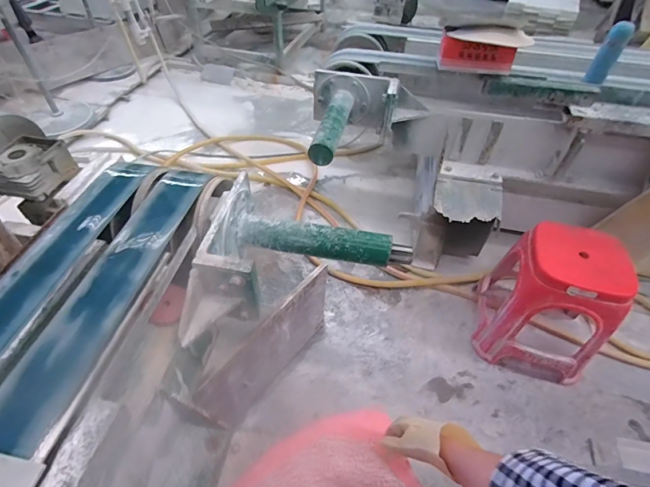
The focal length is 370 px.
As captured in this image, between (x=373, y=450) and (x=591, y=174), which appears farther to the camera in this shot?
(x=591, y=174)

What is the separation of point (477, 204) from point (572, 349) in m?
0.692

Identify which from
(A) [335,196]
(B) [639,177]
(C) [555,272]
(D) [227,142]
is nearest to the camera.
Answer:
(C) [555,272]

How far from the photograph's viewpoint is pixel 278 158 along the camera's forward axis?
7.264 feet

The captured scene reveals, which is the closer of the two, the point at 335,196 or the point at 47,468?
the point at 47,468

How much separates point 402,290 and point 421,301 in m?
0.091

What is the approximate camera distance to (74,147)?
236.0 cm

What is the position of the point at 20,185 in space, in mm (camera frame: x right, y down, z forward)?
(-726, -140, 850)

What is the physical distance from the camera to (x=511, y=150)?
4.935 ft

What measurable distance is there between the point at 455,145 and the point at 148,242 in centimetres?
124.1

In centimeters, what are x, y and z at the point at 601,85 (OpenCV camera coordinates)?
(98.4, -56.6, 132.7)

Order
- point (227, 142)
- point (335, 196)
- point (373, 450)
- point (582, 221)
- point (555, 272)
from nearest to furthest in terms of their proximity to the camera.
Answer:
point (373, 450), point (555, 272), point (582, 221), point (335, 196), point (227, 142)

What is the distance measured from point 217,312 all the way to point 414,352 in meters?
0.901

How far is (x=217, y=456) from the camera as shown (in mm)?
835

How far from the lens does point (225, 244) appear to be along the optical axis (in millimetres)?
942

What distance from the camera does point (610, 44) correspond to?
4.052 feet

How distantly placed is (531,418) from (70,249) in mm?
1517

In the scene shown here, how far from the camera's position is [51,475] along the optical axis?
0.499 metres

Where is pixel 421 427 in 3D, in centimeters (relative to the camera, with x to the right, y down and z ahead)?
(14.8, 28.4, 57.3)

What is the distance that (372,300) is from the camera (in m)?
1.615

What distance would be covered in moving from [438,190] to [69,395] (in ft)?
4.510

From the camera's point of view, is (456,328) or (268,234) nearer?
(268,234)

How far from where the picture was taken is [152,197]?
2.905ft
